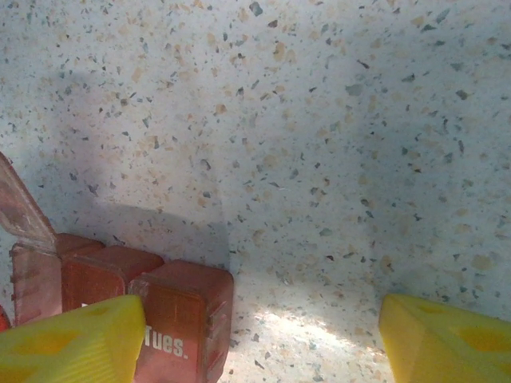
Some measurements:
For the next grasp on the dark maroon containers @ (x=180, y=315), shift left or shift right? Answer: Left!
